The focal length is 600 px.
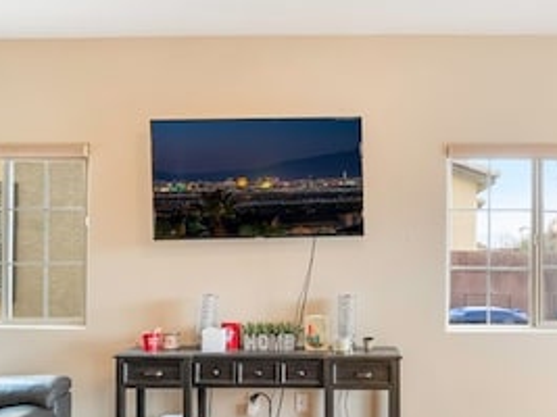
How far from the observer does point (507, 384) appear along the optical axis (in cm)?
355

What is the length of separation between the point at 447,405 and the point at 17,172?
3166 millimetres

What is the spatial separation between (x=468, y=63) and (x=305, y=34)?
3.44 ft

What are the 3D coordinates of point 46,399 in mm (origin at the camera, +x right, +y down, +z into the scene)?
(-1215, 1029, 3322)

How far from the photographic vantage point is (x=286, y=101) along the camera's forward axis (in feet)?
12.8

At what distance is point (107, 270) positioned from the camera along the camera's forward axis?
399cm

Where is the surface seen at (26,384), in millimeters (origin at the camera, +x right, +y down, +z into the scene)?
(-1336, 959, 3368)

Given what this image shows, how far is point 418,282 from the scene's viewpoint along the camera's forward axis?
145 inches

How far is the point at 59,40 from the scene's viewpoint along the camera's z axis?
164 inches

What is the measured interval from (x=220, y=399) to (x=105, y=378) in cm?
75

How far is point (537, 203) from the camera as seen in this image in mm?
3723

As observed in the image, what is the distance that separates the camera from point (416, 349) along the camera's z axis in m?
3.64

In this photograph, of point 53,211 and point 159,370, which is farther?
point 53,211

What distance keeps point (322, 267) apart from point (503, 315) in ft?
4.00

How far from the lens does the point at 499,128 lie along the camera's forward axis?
3714 mm

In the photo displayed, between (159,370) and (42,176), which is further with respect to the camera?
(42,176)

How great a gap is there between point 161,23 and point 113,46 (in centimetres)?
45

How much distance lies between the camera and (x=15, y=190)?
13.8 ft

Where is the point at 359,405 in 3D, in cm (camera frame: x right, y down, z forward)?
(51, 123, 362)

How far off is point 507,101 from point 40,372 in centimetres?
344
